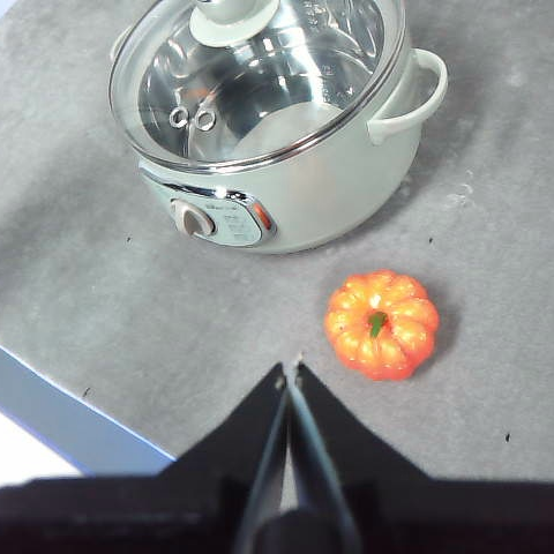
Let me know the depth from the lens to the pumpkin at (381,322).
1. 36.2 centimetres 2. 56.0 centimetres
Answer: 1
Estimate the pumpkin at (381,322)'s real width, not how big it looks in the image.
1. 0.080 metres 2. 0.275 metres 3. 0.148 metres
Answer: 1
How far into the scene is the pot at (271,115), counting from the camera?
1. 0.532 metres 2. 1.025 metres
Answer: 1
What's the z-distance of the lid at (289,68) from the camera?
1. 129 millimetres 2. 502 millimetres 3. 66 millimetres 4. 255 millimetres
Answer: 2
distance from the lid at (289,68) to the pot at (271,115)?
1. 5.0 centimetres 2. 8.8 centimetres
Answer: 1
